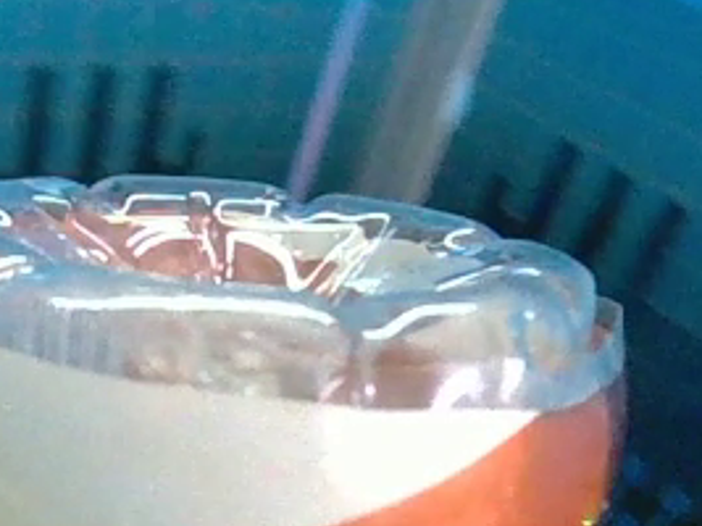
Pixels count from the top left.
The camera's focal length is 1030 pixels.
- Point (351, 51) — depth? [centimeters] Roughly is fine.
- 76 cm.
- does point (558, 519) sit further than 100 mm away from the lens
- No.
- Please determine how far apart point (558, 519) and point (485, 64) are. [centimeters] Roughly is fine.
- 74 cm.
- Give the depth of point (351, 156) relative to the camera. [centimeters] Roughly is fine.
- 82 cm.
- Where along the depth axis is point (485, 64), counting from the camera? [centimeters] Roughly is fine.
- 79 cm.
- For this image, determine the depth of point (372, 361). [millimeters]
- 58 mm.
